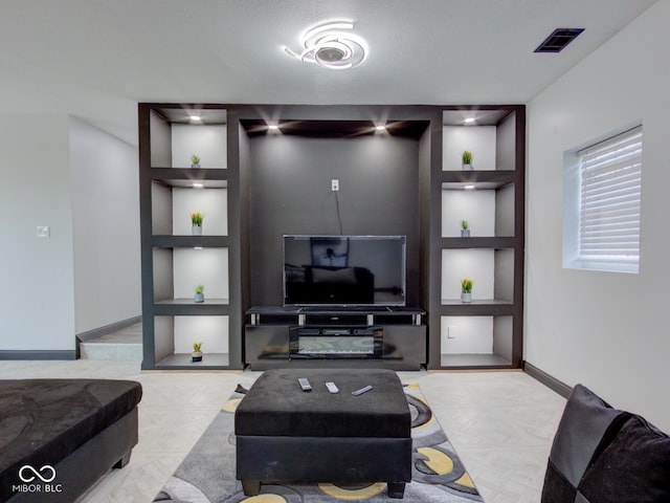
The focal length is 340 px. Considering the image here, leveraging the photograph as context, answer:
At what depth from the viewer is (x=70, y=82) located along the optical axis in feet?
9.85

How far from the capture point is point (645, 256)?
211cm

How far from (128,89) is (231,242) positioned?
5.42ft

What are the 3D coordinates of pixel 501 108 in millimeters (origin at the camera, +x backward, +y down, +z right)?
(-3420, -1433, 1674)

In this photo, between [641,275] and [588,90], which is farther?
[588,90]

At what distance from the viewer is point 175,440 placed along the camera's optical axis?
2.19 m

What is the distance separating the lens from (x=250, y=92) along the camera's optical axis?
3150 millimetres

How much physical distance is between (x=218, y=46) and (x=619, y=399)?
370cm

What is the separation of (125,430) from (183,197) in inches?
100

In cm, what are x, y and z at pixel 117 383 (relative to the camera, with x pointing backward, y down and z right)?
(-196, 76, -125)

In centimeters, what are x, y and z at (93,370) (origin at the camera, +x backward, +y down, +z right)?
(-348, 121, -246)

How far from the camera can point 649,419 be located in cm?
209

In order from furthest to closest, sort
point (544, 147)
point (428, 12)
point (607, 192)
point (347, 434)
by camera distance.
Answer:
point (544, 147), point (607, 192), point (428, 12), point (347, 434)

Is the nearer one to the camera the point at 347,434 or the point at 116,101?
the point at 347,434

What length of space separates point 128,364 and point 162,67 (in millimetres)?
3002

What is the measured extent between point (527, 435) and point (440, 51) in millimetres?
2742

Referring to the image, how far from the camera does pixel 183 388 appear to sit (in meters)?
3.03

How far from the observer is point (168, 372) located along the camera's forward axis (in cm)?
342

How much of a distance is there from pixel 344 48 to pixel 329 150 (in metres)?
1.51

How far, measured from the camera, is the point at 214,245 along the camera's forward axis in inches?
136

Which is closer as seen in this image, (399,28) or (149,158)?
(399,28)

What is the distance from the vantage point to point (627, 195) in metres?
2.39

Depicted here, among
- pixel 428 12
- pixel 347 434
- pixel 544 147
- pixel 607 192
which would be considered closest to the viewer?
pixel 347 434
